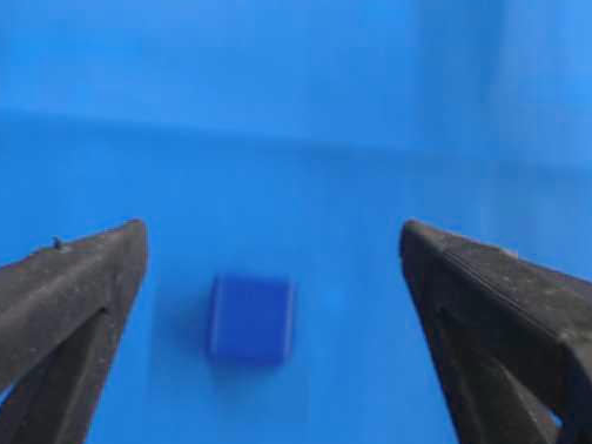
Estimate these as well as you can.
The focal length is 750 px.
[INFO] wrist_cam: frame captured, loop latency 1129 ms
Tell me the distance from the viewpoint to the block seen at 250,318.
Approx. 34.4 cm

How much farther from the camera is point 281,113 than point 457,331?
Approx. 27.8 cm

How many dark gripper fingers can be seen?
Two gripper fingers can be seen.

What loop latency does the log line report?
The log line reports a loop latency of 1129 ms.

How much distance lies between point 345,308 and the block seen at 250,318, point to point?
Approx. 6.6 cm

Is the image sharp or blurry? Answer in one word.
Blurry

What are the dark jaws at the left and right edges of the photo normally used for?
They are normally used for gripping and picking up objects.

